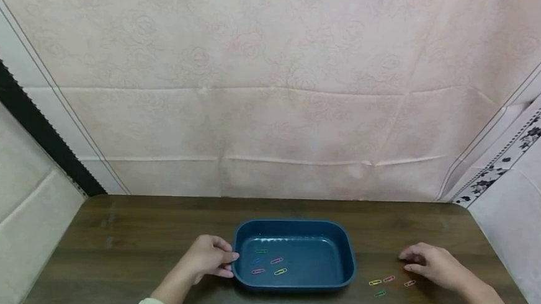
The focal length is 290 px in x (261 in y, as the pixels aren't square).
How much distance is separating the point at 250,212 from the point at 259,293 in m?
0.229

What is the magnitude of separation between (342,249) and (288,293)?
15.2 cm

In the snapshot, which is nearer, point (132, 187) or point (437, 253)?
point (437, 253)

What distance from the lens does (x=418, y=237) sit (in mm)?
695

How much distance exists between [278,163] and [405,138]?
0.272 meters

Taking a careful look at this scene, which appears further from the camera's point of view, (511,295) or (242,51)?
(511,295)

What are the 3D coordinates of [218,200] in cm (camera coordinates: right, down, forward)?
(-14.0, 14.5, 77.6)

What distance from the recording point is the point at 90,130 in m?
0.579

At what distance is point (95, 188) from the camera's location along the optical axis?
0.739m

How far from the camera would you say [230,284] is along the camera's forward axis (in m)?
0.581

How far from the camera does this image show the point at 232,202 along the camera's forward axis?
77.4cm

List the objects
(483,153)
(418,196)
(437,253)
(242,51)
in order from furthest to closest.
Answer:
(418,196) > (483,153) > (437,253) > (242,51)

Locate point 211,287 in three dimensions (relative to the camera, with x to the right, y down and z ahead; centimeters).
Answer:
(-11.9, 30.5, 57.4)

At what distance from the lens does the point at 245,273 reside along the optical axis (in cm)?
58.7

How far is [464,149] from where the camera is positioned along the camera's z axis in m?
0.672

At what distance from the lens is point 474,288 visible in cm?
47.8

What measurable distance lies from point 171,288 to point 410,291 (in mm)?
476

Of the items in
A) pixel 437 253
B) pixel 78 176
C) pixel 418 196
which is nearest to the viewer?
pixel 437 253

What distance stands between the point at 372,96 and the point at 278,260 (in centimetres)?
40.9

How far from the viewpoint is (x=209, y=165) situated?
2.193 ft

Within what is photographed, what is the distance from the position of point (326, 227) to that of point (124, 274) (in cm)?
43.9

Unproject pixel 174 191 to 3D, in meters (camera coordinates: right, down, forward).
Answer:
(-0.245, 0.112, 0.747)

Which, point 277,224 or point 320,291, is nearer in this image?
point 320,291
